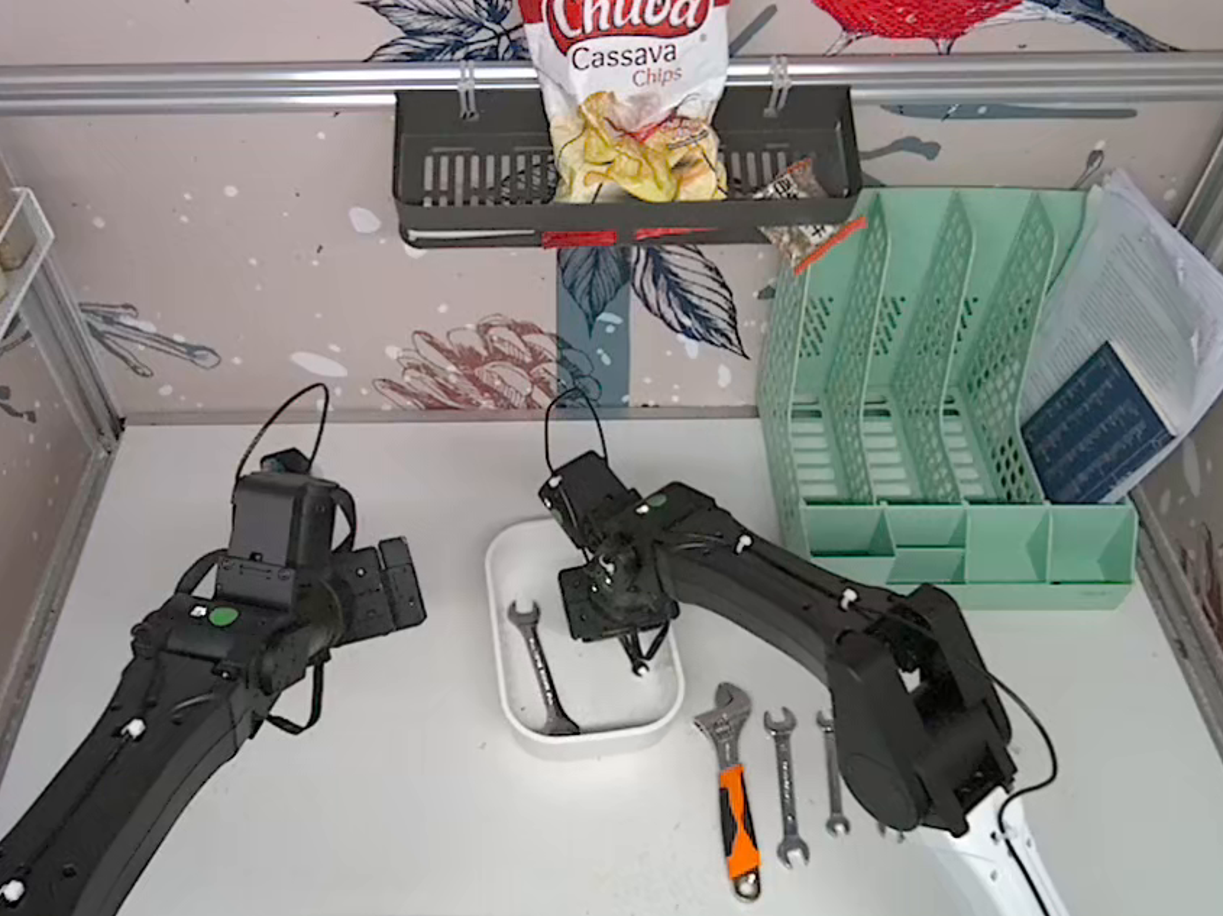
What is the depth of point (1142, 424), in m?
1.001
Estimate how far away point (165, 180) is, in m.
1.062
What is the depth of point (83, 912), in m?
0.455
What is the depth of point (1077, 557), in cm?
105.4
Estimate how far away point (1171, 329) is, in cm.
95.8
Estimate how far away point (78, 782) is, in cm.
49.5
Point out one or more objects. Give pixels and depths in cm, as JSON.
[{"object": "orange handled adjustable wrench", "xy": [734, 796], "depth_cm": 92.3}, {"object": "white paper documents", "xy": [1131, 277], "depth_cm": 100.5}, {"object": "aluminium rail crossbar", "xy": [1102, 80], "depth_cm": 95.1}, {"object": "black wire hanging basket", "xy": [472, 167], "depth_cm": 96.4}, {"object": "green plastic file organizer", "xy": [905, 466], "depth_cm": 118.2}, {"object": "dark blue notebook", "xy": [1097, 427], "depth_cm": 104.2}]
